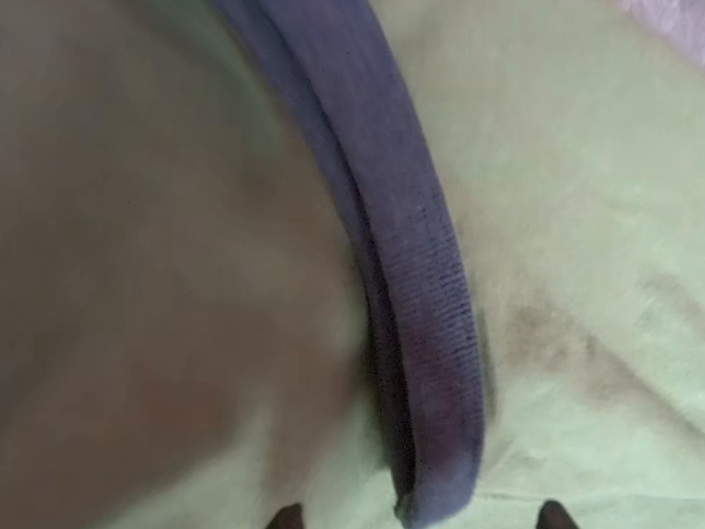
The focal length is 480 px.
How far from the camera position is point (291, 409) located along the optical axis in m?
0.125

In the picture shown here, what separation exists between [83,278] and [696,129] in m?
0.183

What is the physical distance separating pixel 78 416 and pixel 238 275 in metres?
0.042

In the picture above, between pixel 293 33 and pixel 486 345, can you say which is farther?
pixel 486 345

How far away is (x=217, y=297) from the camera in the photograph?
11.8 centimetres

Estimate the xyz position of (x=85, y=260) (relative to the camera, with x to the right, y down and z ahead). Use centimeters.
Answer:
(-5.4, -0.1, 11.0)

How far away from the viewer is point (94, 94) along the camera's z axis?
0.106 metres

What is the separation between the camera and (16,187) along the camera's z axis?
10.5 centimetres

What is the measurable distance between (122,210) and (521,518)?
0.137 m

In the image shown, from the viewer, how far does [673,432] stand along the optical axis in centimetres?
15.8

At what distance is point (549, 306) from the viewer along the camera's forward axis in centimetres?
14.1

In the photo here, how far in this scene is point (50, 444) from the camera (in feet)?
0.370

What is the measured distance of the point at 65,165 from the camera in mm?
107

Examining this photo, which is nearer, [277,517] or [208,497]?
[277,517]

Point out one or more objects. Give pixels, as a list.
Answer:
- dark grey-blue trim band (347, 125)

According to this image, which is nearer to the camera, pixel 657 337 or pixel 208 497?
pixel 208 497

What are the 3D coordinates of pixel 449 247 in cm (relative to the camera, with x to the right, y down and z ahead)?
(2.5, -0.4, 12.0)

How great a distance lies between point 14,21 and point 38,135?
2.0 cm
